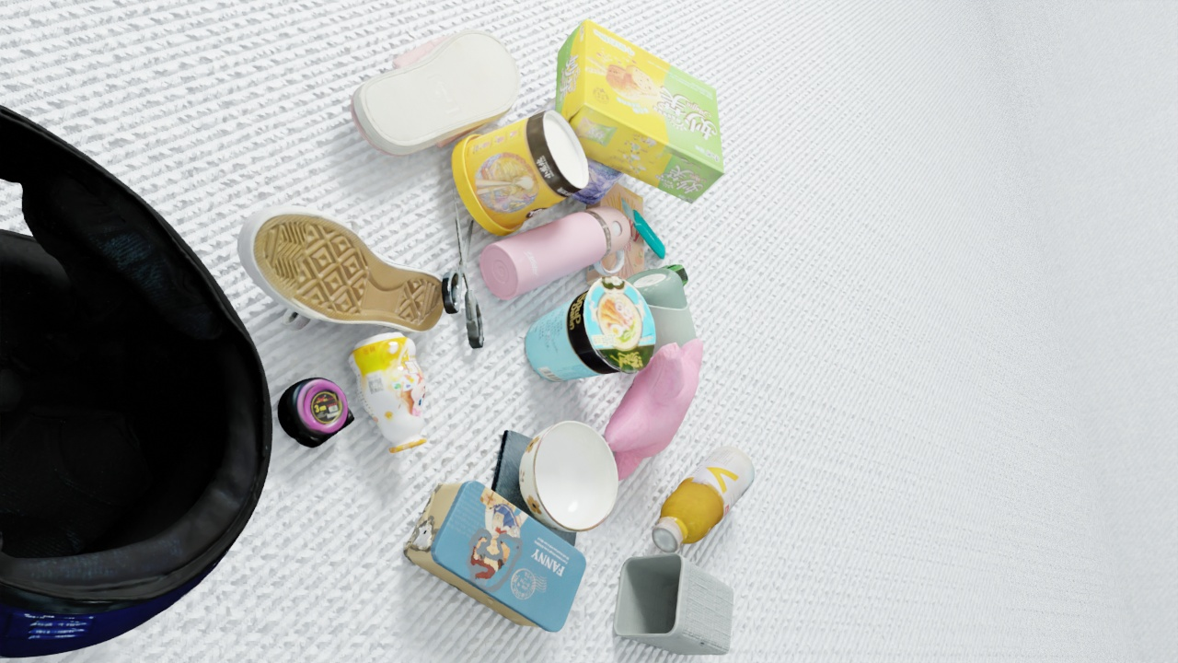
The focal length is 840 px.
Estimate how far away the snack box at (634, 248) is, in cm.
111.5
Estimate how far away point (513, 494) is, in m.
0.906
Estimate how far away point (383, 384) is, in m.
0.761
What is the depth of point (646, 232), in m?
1.107
